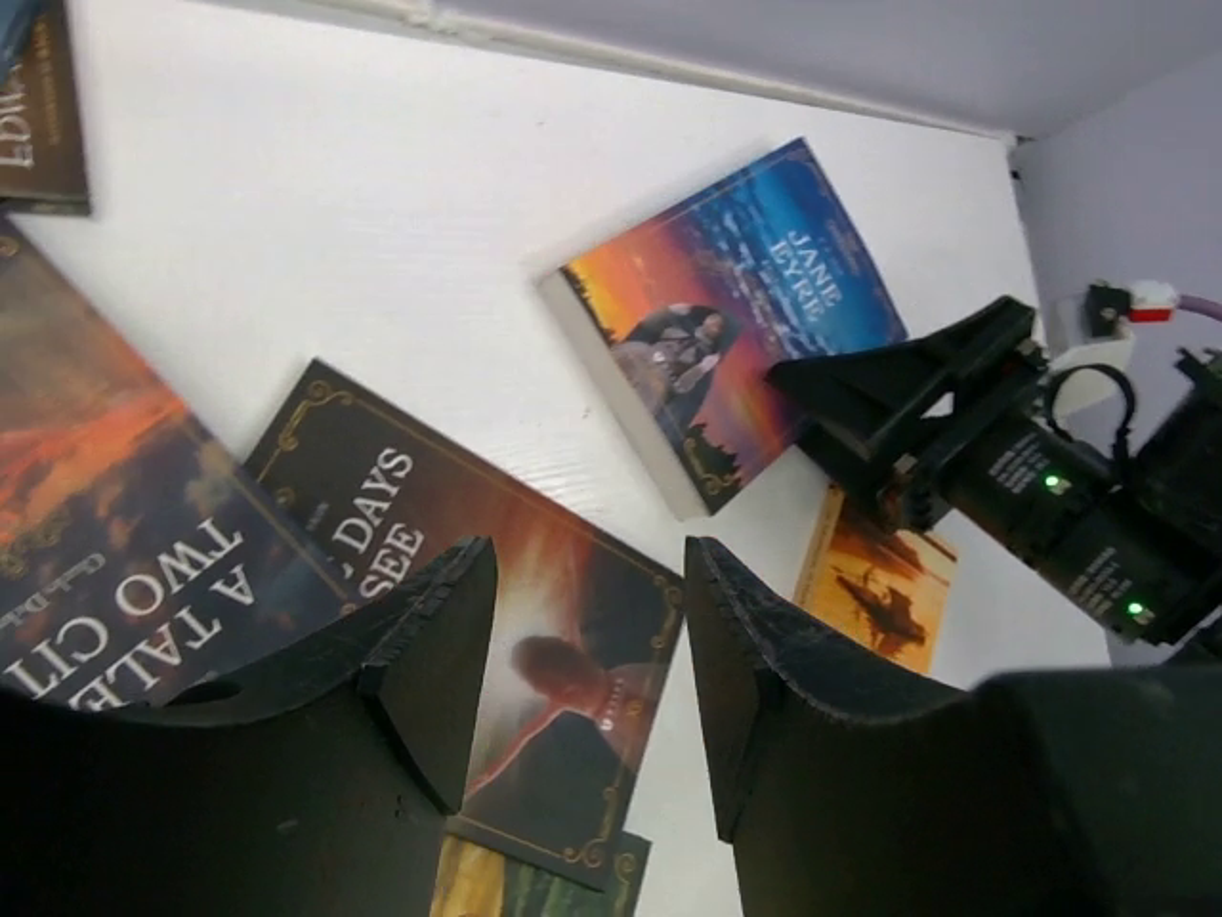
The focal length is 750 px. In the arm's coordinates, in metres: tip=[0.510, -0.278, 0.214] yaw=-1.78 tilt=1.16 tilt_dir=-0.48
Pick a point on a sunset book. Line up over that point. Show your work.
Sunset book: at (753, 276)
Where the gripper would land: (362, 588)
Error right in the image: about 0.198 m
Error up in the image: about 0.176 m
Image right, in the arm's axes = (cos(yaw), sin(yaw)) = (cos(-1.78), sin(-1.78)) = (-0.208, -0.978)
Image up, in the arm's axes = (-sin(yaw), cos(yaw)) = (0.978, -0.208)
Move = error right * image right + error up * image up = 0.198 * (-0.208, -0.978) + 0.176 * (0.978, -0.208) = (0.131, -0.230) m
Goal = tip + move = (0.510, -0.278) + (0.131, -0.230) = (0.641, -0.508) m
Length of the move = sqrt(0.131^2 + (-0.230)^2) = 0.265 m
Lined up to begin with (within 0.02 m)? 0.265 >= 0.02, so no
